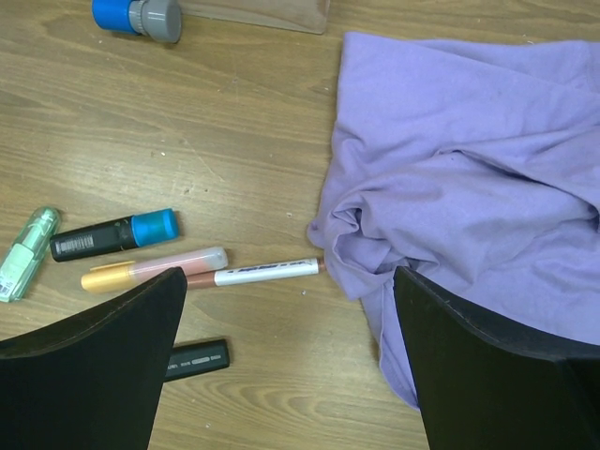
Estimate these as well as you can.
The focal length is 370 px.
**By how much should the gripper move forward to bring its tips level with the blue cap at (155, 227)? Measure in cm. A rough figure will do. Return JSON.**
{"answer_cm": 11}

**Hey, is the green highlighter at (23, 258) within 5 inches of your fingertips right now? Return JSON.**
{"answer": false}

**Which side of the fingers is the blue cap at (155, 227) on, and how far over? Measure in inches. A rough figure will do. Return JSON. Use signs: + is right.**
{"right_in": -4}

